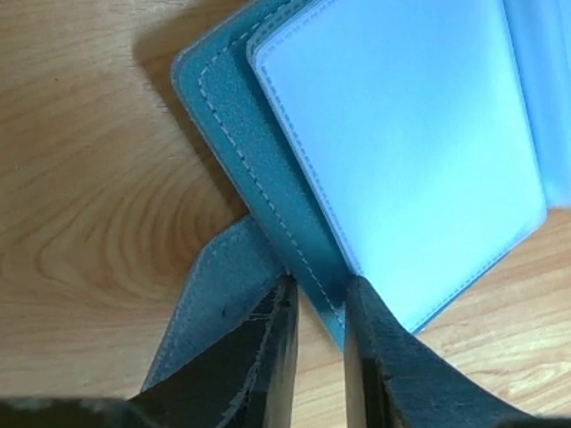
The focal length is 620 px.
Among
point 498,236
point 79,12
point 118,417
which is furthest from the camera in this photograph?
point 498,236

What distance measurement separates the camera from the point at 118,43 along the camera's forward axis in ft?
0.36

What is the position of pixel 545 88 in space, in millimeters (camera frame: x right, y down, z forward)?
(62, -30, 144)

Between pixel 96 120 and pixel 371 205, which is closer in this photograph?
pixel 96 120

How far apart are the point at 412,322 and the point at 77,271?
0.09m

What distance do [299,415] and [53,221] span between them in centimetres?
9.3

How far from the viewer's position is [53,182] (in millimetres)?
116

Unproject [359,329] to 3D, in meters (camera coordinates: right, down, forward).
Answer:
(0.013, 0.020, 0.107)

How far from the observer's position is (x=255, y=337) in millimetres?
102

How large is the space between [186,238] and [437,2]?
72mm

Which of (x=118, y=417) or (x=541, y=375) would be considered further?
(x=541, y=375)

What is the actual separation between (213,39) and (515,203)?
0.10m

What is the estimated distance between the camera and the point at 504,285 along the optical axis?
0.20m

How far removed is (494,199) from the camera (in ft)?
0.51

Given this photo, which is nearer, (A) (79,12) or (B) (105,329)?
(A) (79,12)

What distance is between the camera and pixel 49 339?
0.13 m

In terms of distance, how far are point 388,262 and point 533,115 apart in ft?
0.17

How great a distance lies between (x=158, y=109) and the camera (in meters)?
0.12

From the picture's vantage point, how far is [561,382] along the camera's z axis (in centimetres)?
24.3

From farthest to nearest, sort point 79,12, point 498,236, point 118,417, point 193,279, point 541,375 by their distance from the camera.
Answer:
point 541,375 → point 498,236 → point 193,279 → point 79,12 → point 118,417

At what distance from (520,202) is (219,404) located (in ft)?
0.38

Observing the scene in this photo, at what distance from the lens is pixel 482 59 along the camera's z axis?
13.5 cm

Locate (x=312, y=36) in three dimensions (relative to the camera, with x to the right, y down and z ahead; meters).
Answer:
(0.005, -0.033, 0.114)
